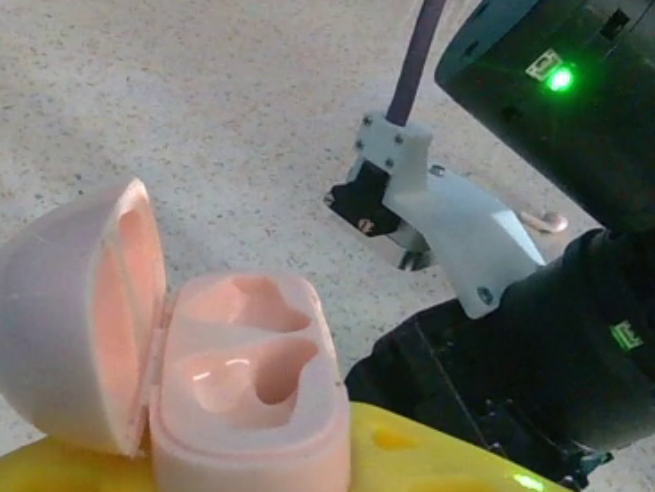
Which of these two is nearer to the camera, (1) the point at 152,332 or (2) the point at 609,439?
(1) the point at 152,332

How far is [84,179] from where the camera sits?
36.2 centimetres

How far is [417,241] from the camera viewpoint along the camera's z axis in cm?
24.9

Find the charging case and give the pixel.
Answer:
[237, 421]

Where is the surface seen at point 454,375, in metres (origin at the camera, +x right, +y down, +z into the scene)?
(0.037, 0.037, 0.213)

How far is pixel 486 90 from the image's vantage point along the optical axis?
15.9 centimetres

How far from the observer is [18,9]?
44.3 centimetres

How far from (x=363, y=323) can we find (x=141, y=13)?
293 millimetres

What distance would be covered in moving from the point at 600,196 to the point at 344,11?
19.47 inches

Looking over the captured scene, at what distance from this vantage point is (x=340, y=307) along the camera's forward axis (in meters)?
0.371

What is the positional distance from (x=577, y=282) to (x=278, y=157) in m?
0.261

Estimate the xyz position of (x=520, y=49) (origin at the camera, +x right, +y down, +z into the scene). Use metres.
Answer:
(0.041, -0.042, 0.150)

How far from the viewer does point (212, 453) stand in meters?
0.062

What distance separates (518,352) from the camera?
21.8 cm

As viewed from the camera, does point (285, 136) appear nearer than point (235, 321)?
No

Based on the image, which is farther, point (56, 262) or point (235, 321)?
point (235, 321)

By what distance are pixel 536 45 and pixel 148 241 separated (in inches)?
3.87

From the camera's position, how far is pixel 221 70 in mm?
481
